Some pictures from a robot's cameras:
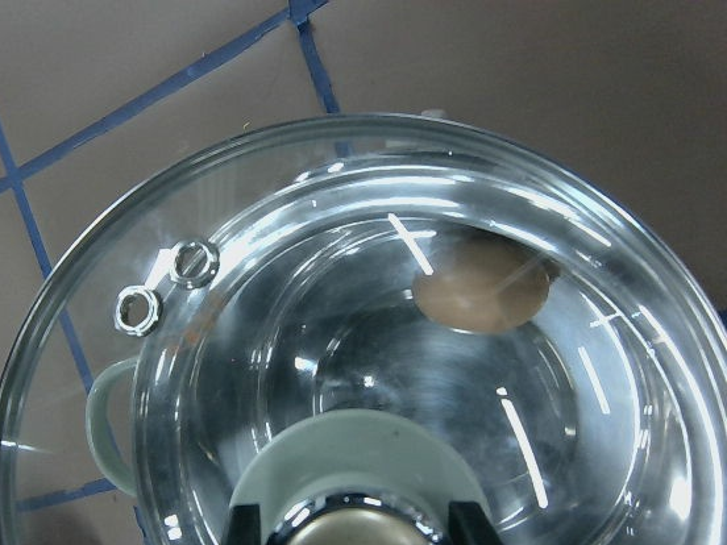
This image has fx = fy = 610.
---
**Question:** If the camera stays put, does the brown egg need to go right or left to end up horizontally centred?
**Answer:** left

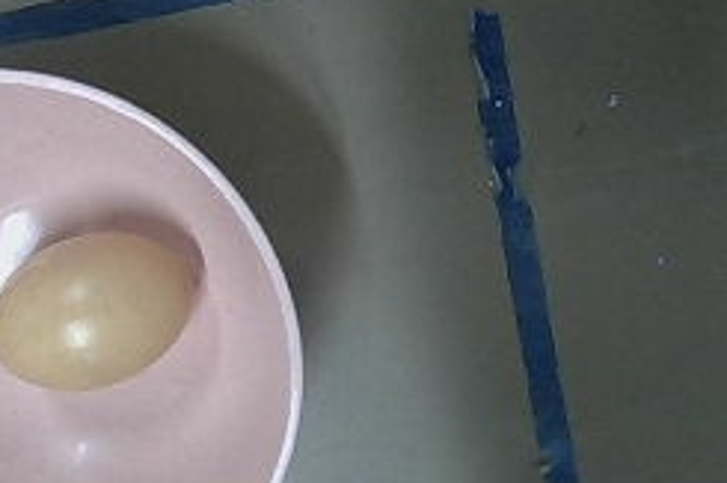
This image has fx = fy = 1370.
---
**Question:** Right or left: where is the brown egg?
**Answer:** left

